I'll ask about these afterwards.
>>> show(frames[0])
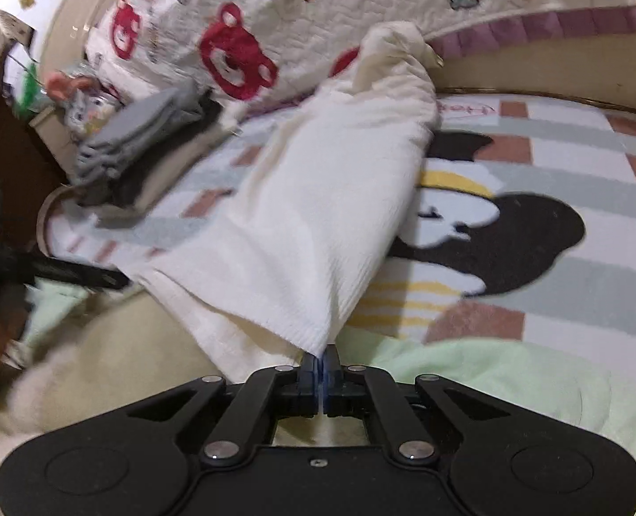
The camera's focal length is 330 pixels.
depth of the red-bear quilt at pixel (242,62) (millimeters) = 657
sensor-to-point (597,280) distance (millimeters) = 180
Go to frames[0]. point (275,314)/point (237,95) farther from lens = point (237,95)
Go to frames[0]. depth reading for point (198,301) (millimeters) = 180
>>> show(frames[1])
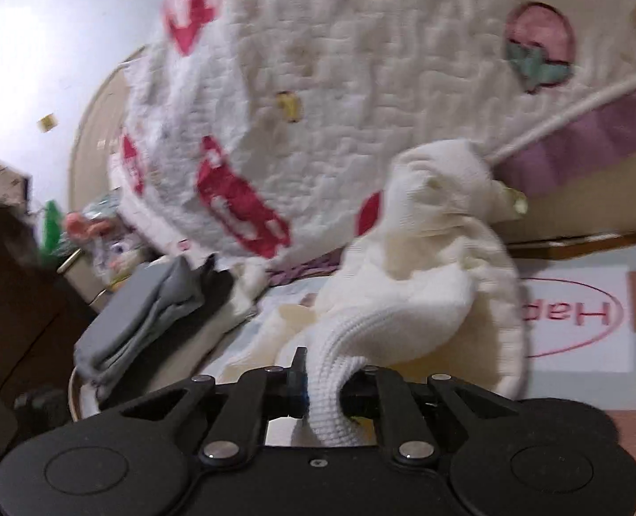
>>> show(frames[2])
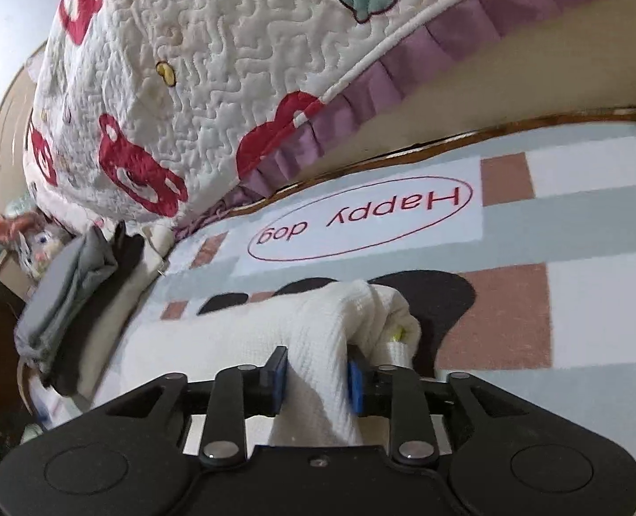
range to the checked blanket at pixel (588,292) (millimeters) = 143
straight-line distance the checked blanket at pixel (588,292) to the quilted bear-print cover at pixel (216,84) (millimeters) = 426
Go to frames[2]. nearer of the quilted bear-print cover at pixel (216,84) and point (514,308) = point (514,308)
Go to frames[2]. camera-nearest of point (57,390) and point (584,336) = point (584,336)
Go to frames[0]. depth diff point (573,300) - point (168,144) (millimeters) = -415
